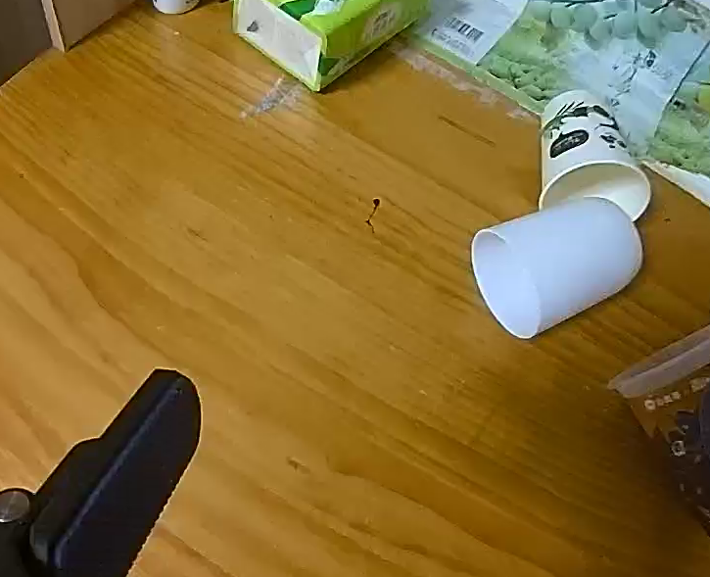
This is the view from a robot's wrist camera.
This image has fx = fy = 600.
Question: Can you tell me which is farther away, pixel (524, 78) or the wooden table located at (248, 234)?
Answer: Pixel (524, 78)

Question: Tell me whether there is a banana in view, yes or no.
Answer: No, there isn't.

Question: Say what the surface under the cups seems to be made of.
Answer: It seems to be made of wood.

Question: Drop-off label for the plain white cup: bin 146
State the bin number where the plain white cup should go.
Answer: Bin 146

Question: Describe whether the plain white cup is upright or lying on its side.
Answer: The plain white cup is lying on its side.

